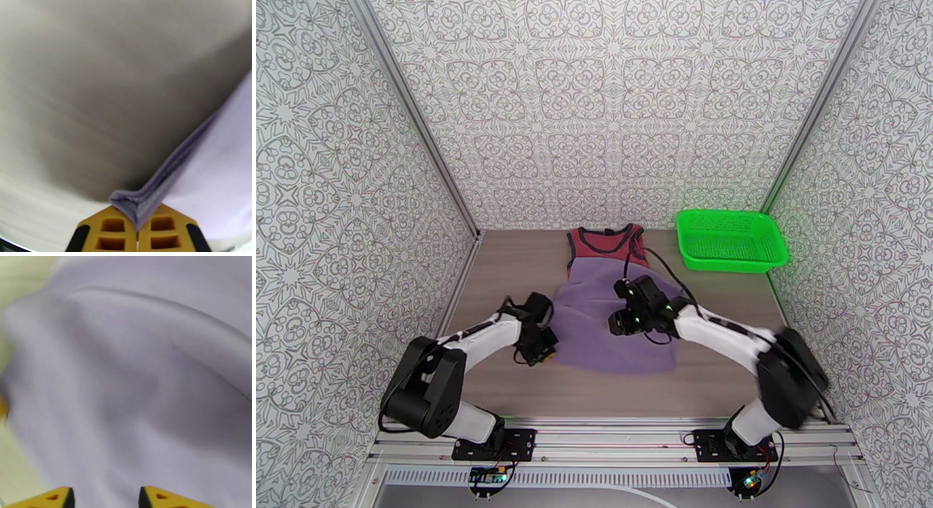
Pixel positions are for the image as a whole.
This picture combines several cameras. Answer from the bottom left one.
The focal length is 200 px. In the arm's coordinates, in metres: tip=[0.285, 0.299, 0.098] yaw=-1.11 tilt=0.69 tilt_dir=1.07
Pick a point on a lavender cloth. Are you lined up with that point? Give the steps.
Lavender cloth: at (149, 393)
Spot straight below the gripper: (155, 459)
Gap right in the image ~ -0.006 m
Gap up in the image ~ 0.059 m
Image right, in the arm's axes = (cos(yaw), sin(yaw)) = (cos(-1.11), sin(-1.11)) = (0.445, -0.896)
Image up, in the arm's axes = (-sin(yaw), cos(yaw)) = (0.896, 0.445)
Move = gap right * image right + gap up * image up = -0.006 * (0.445, -0.896) + 0.059 * (0.896, 0.445) = (0.050, 0.032) m
New position = tip + move = (0.285, 0.299) + (0.050, 0.032) = (0.335, 0.331) m
Length of the move = sqrt(0.050**2 + 0.032**2) = 0.059 m
Lined up (within 0.02 m)? 0.059 >= 0.02, so no
